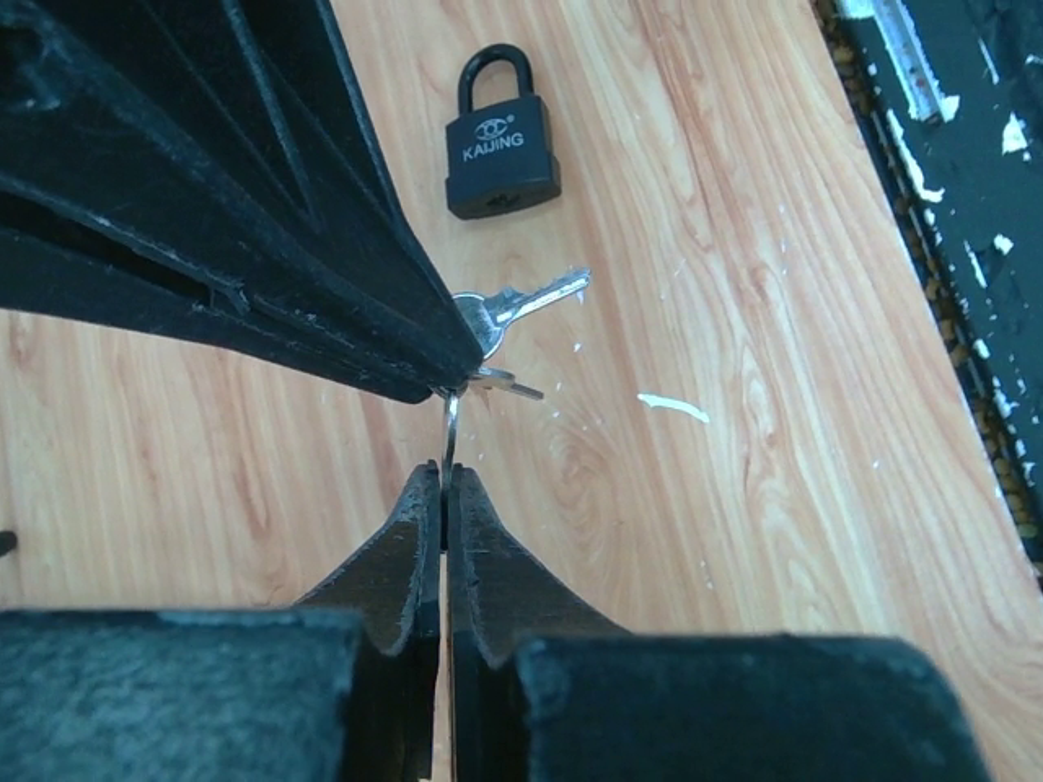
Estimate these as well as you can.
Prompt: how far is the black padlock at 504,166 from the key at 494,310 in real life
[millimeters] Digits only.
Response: 233

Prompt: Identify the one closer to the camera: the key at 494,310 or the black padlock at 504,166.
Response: key

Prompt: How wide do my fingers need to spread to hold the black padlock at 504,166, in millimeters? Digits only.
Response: 53

